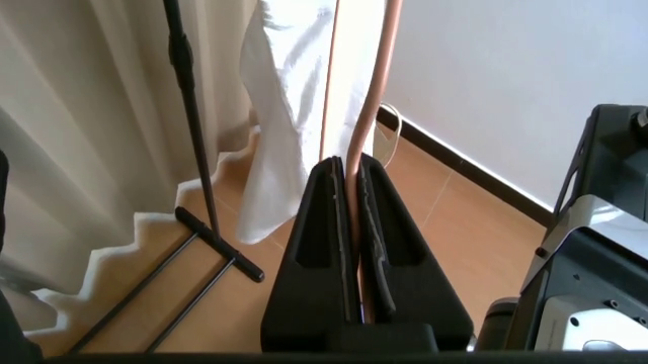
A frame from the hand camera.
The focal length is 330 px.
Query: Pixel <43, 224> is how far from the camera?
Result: 30.7 in.
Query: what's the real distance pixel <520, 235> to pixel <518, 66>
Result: 28.7 in.
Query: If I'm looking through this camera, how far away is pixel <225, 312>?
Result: 42.1 in.
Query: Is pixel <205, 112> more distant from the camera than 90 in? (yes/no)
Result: No.
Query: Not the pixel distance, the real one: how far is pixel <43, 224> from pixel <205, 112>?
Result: 20.2 in.
